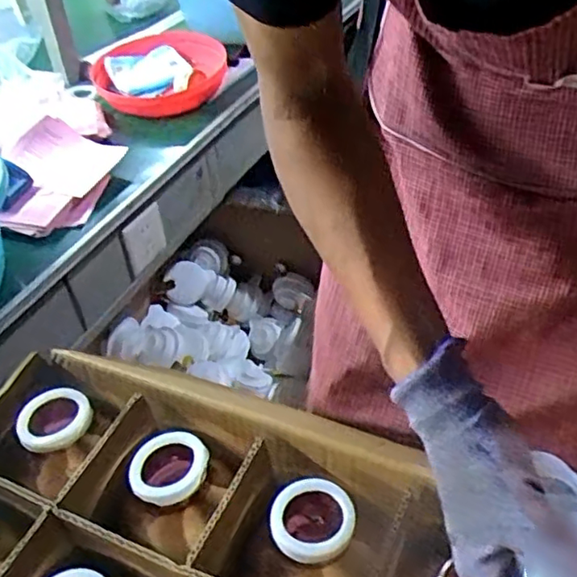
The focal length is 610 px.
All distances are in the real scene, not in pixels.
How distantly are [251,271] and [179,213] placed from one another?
353 mm

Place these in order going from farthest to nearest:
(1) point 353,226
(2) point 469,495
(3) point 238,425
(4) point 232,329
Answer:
(4) point 232,329 > (3) point 238,425 > (1) point 353,226 > (2) point 469,495

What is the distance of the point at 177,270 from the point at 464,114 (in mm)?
868

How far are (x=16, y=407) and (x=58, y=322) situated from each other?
0.917 ft

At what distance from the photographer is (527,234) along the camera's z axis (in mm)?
479

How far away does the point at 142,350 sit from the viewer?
1.125 m

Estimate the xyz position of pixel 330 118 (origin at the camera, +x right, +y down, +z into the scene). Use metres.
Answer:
(0.026, -0.105, 0.379)

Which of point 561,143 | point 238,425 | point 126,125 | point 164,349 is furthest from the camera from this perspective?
point 164,349

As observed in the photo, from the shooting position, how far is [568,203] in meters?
0.458

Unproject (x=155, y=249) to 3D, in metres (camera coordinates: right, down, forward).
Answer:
(-0.201, -0.059, 0.925)

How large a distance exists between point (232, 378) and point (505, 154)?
0.762 metres

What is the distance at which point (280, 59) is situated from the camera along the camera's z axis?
0.362 metres

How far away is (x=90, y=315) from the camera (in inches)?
33.88

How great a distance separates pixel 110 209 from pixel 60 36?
458 millimetres

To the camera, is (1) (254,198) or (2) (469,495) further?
(1) (254,198)

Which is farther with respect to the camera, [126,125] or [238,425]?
[126,125]

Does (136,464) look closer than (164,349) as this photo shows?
Yes

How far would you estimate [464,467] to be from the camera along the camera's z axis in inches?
12.51

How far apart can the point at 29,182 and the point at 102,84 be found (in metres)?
0.294

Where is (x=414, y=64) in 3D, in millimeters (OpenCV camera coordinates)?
(92, -164, 449)

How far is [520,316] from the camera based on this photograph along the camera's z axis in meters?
0.512

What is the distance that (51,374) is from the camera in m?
0.549

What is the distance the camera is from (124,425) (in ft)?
1.594
